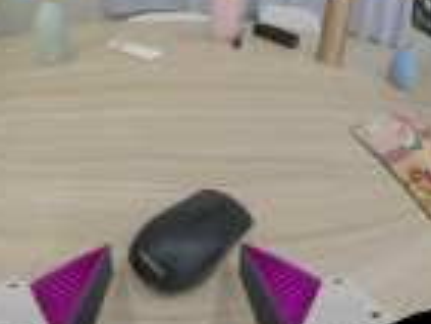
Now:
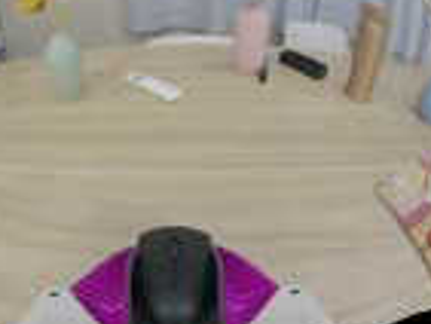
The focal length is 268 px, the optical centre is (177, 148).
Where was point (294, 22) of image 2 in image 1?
[269, 5]
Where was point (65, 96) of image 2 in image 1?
[51, 59]
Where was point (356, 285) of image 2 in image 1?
[343, 205]
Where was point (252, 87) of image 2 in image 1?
[227, 51]
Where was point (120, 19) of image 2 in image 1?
[100, 3]
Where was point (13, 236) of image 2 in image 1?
[0, 173]
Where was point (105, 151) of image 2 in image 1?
[91, 98]
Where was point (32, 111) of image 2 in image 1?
[18, 75]
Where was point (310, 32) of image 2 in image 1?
[284, 14]
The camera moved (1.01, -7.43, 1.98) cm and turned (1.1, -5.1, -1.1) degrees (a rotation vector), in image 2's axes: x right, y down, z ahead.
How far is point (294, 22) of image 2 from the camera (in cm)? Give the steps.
Match in image 1: (269, 5)
Lens distortion: too large to triangulate
Depth ≈ 97.1 cm
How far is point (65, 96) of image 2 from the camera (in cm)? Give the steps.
Match in image 1: (51, 59)
Lens distortion: too large to triangulate
Depth ≈ 48.3 cm
